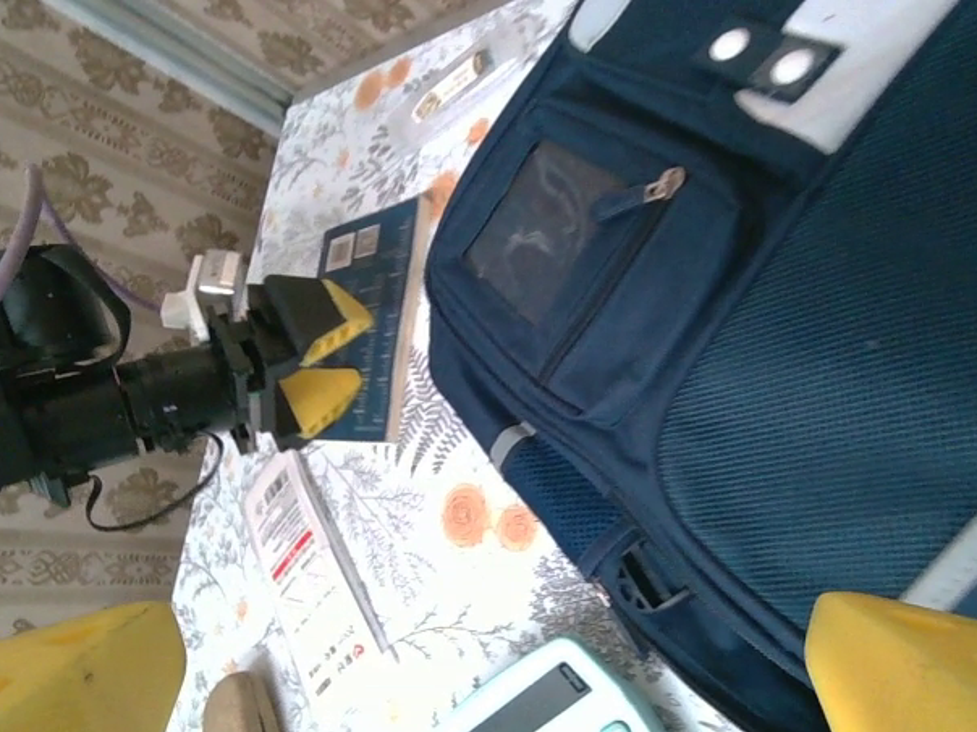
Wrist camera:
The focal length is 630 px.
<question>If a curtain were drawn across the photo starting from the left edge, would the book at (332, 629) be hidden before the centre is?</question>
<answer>yes</answer>
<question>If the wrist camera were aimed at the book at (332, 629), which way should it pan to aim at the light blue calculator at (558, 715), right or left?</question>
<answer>right</answer>
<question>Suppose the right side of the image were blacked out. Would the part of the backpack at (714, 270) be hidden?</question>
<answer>yes</answer>
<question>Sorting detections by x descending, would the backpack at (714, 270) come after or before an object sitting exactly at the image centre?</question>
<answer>before</answer>
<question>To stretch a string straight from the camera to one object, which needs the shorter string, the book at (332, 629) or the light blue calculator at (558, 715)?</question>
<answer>the light blue calculator</answer>
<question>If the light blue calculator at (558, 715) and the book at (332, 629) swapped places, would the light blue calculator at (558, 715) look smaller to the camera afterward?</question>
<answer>yes</answer>
